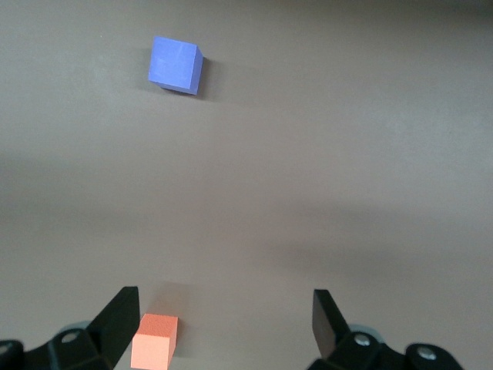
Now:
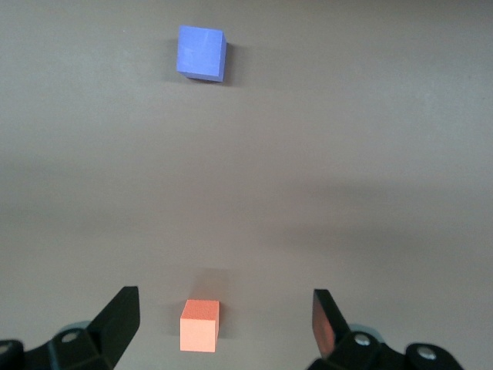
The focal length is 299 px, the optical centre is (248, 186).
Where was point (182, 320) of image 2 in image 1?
[136, 335]
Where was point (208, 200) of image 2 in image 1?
[173, 212]
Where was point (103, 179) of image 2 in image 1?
[67, 183]
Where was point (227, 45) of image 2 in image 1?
[204, 59]
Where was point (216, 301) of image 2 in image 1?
[175, 317]
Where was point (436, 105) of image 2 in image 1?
[405, 136]
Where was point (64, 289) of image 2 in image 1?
[14, 294]
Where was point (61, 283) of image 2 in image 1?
[12, 288]
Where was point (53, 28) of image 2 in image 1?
[28, 27]
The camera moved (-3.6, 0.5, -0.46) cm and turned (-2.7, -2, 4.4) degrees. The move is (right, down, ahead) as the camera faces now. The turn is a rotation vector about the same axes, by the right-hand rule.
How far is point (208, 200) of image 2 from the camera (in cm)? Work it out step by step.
Match in image 1: (173, 212)
Lens distortion: small
With the camera's turn undone = (173, 212) rotated by (2.7, 2, -4.4) degrees = (186, 203)
Parallax in x = 186 - 208 = -22 px
Pixels from centre = 186 - 248 = -62 px
Depth = (focal length * move right - pixels from centre * move ahead) / parallax = (299 * (-3.6) - (-62) * (-0.46)) / (-22) = (-1076.4 - 28.52) / (-22) = -1104.92 / (-22) = 50.2 cm
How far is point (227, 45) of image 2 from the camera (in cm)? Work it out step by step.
Match in image 1: (204, 59)
Lens distortion: small
With the camera's turn undone = (204, 59) rotated by (2.7, 2, -4.4) degrees = (203, 46)
Parallax in x = 203 - 227 = -24 px
Pixels from centre = 203 - 248 = -45 px
Depth = (focal length * move right - pixels from centre * move ahead) / parallax = (299 * (-3.6) - (-45) * (-0.46)) / (-24) = (-1076.4 - 20.7) / (-24) = -1097.1 / (-24) = 45.7 cm
